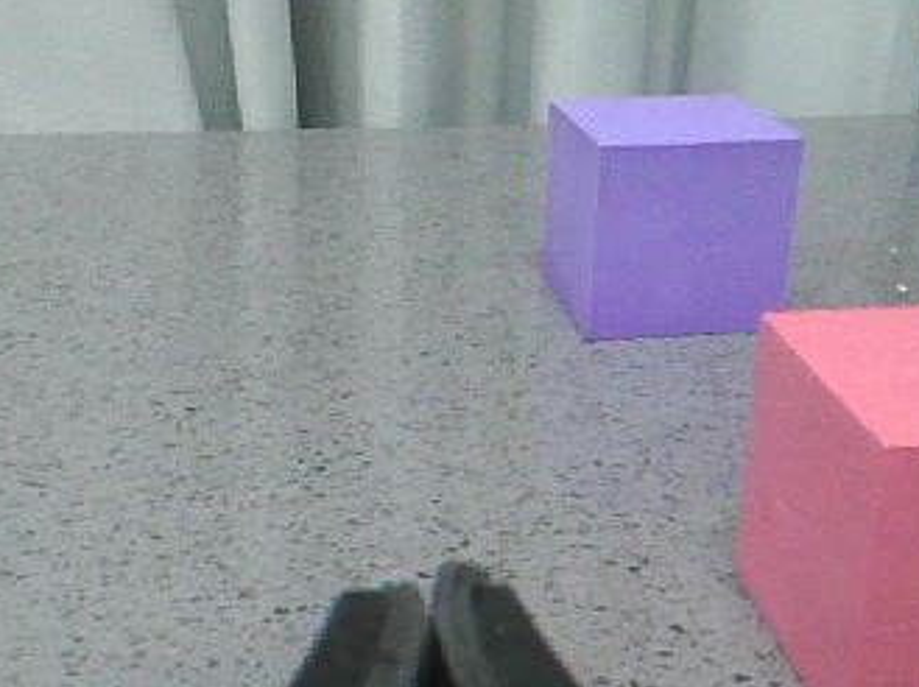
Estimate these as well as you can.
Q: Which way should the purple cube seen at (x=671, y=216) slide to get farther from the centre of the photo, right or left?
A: right
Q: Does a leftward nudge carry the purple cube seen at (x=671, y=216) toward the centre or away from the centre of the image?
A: toward the centre
